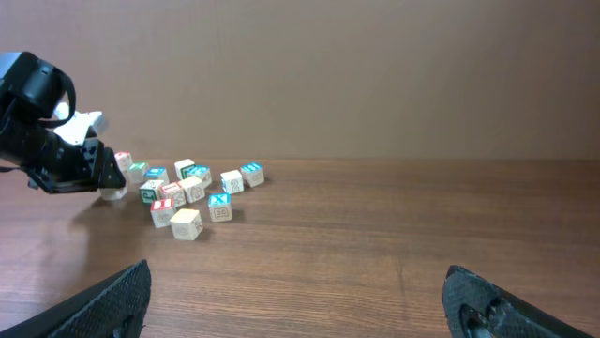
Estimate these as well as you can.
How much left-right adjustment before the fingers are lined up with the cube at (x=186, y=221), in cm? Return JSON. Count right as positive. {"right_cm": -14.8}
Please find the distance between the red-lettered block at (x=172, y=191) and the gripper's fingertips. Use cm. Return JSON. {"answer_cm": 42.8}
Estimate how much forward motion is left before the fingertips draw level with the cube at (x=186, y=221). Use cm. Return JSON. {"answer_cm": 26.2}
